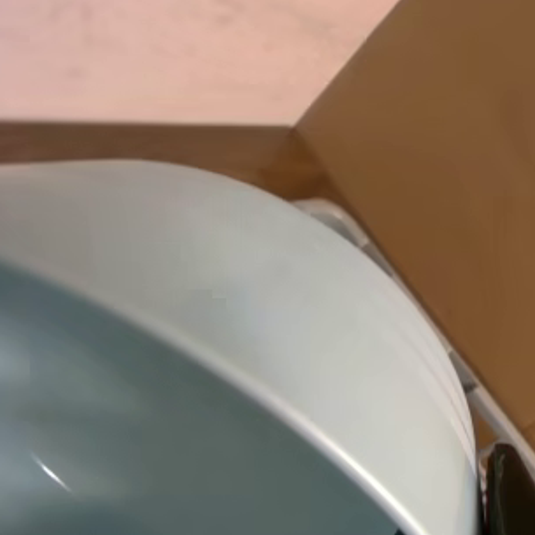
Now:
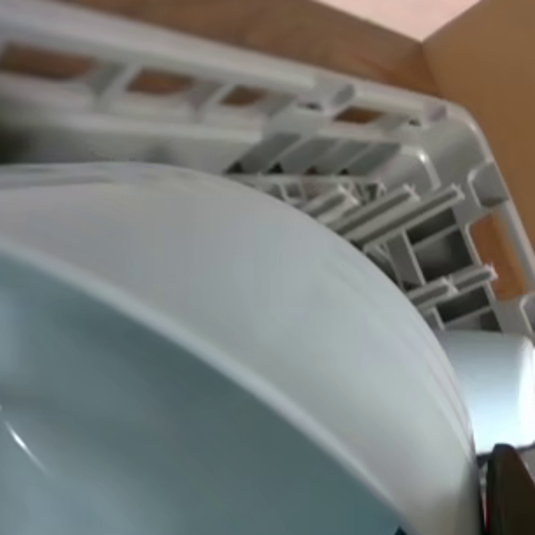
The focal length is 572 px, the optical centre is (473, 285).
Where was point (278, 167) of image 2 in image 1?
hidden
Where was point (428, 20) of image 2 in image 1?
[293, 104]
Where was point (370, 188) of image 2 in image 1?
hidden
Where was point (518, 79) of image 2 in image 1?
[392, 141]
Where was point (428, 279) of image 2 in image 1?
hidden
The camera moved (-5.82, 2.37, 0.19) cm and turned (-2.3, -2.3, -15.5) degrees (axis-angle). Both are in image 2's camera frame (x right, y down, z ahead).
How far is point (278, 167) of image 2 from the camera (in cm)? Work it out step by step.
In image 1: hidden, so can't triangulate
Depth by eye ≈ 31.8 cm
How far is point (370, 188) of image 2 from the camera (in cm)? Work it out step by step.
In image 1: hidden, so can't triangulate
Depth by eye ≈ 40.1 cm
